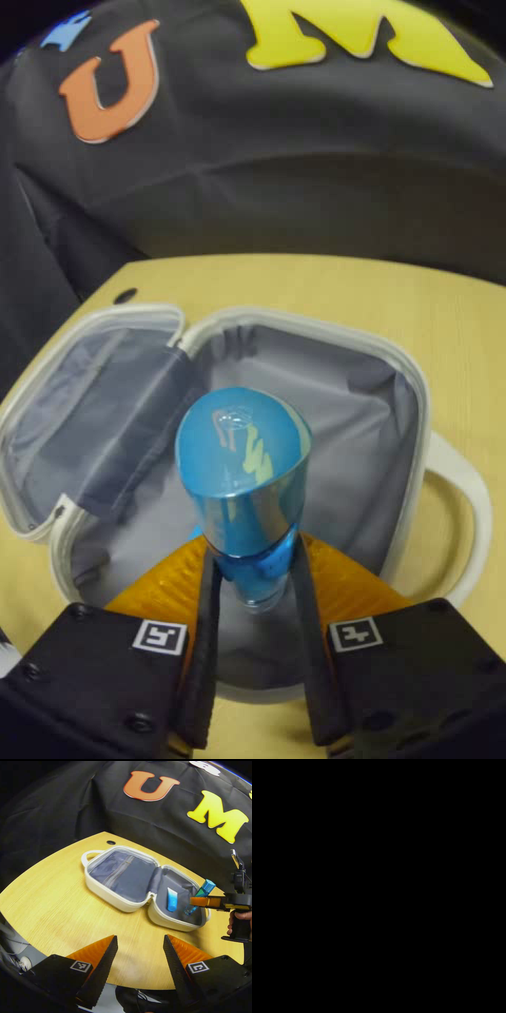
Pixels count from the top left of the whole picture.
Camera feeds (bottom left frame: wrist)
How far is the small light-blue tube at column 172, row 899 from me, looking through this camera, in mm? 378 mm
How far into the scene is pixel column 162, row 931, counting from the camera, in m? 0.303 m
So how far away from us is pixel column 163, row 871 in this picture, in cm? 45.9 cm
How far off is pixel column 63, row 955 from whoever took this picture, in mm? 177 mm
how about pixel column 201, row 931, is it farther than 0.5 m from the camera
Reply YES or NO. NO
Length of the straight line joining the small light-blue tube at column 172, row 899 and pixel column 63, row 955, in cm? 37.9 cm
